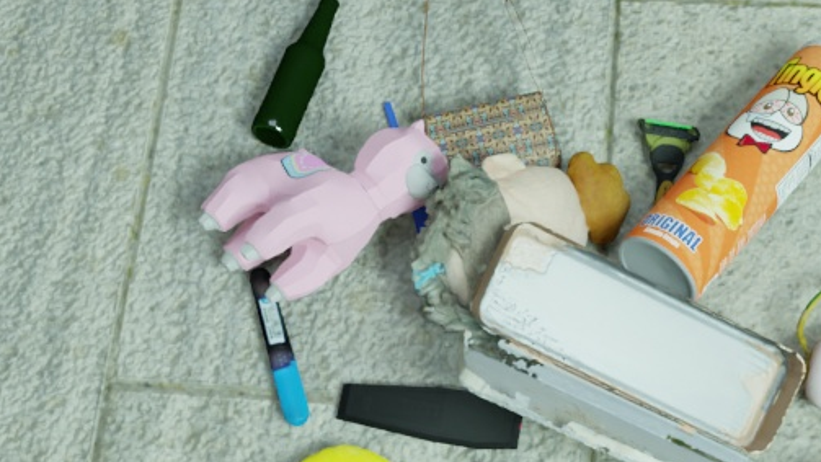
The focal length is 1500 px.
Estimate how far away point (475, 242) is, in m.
0.966
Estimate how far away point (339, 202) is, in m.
0.985
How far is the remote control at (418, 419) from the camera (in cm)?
100.5
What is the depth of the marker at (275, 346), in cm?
102.8
